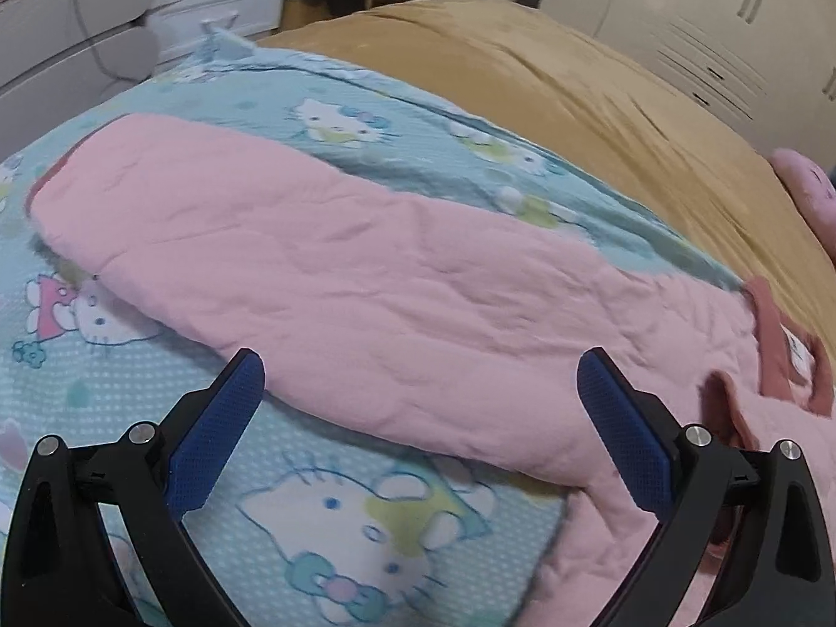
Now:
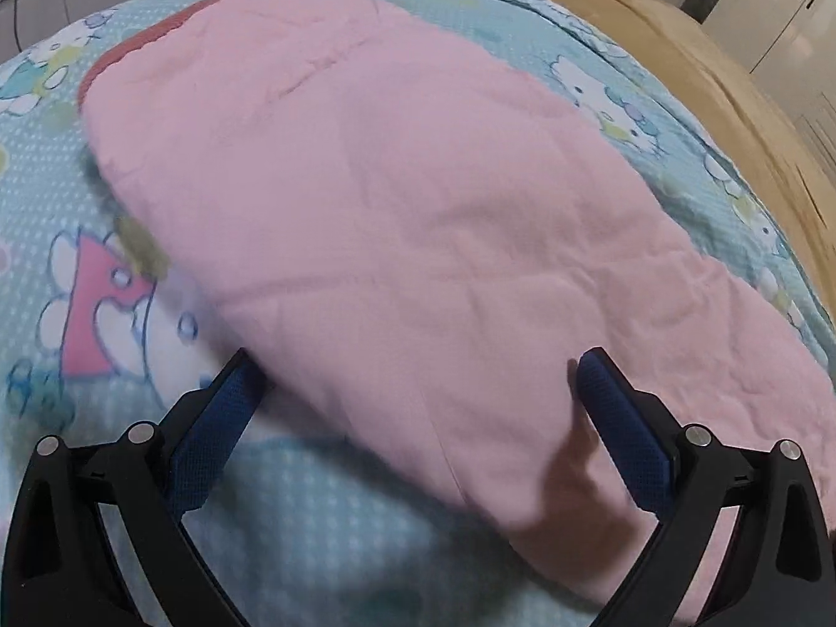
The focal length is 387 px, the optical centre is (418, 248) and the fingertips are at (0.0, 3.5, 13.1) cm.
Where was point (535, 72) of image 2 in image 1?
[274, 120]
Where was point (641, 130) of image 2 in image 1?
[371, 127]
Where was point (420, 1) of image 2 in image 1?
[204, 96]
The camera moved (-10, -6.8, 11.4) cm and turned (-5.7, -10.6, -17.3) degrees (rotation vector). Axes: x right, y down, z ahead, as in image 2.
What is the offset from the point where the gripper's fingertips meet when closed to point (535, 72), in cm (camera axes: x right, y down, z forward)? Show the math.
Match in image 1: (274, 120)
Lens distortion: too large to triangulate
Estimated depth ≈ 22.6 cm
Right of the camera ≈ 7.6 cm
Down from the camera ≈ -11.5 cm
From the fingertips = (right, down, depth) - fingertips = (7.6, -11.5, 22.6) - (0.0, 3.5, 13.1) = (7.6, -15.0, 9.5) cm
Between the fingers? no
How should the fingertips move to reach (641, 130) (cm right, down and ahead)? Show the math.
Match in image 1: (371, 127)
Lens distortion: too large to triangulate
Estimated depth ≈ 23.7 cm
Right of the camera ≈ 16.1 cm
Down from the camera ≈ -8.6 cm
From the fingertips = (right, down, depth) - fingertips = (16.1, -8.6, 23.7) - (0.0, 3.5, 13.1) = (16.1, -12.1, 10.6) cm
Between the fingers? no
